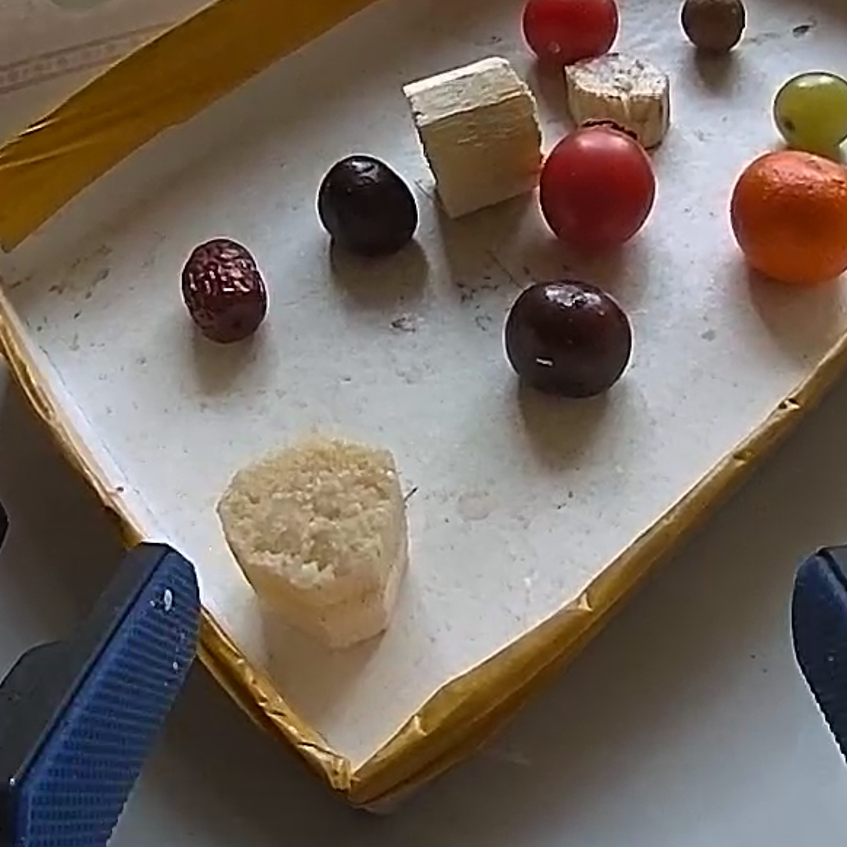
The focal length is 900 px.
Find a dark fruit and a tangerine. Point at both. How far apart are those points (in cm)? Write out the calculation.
Dark fruit: at (568, 332), depth ≈ 19.3 cm
Tangerine: at (802, 214), depth ≈ 20.4 cm
Offset in the image plane ≈ 6.4 cm
Depth offset = 20.4 − 19.3 = 1.1 cm
Distance = √(offset in the image plane² + depth offset²) = √(6.4² + 1.1²) = 6.5 cm
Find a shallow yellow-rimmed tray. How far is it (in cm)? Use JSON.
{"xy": [543, 504], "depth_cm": 19.0}
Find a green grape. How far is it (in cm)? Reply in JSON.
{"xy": [818, 109], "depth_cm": 24.1}
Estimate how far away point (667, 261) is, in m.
0.231
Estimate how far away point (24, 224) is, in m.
0.229
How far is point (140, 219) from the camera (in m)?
0.251
